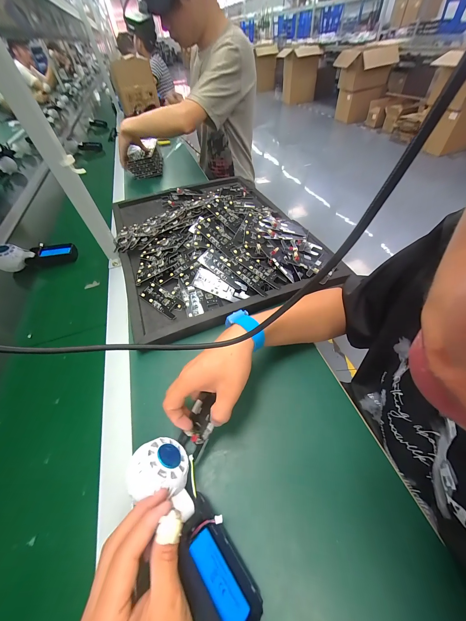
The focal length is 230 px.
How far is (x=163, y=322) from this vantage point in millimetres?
406

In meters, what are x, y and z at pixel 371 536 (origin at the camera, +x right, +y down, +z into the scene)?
(0.143, 0.232, 0.233)

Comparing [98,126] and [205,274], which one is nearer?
[205,274]

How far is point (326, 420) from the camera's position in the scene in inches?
11.98

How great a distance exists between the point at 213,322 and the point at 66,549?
34.6 cm

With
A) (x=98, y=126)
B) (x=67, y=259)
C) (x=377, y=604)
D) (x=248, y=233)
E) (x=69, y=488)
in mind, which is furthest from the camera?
(x=98, y=126)

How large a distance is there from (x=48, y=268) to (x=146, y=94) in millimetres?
1365

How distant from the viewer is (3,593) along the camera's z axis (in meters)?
0.236

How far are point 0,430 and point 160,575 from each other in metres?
0.334

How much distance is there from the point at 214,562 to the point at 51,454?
303 millimetres

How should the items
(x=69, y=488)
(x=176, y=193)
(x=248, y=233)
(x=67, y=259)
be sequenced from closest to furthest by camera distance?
1. (x=69, y=488)
2. (x=248, y=233)
3. (x=67, y=259)
4. (x=176, y=193)

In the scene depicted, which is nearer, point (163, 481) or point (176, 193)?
point (163, 481)

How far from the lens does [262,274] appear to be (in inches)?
16.95

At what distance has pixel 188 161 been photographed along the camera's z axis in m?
0.921

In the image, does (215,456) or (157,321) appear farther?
(157,321)

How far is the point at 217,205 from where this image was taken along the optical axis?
498mm

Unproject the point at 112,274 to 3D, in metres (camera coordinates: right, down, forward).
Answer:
(-0.276, -0.083, 0.520)

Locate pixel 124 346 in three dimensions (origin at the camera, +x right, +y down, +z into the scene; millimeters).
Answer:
(-88, 29, 184)

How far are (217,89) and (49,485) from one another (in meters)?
1.000

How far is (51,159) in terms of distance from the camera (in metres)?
0.377

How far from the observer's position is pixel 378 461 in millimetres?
269

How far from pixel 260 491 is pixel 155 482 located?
0.409 ft

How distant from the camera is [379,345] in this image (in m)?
0.349
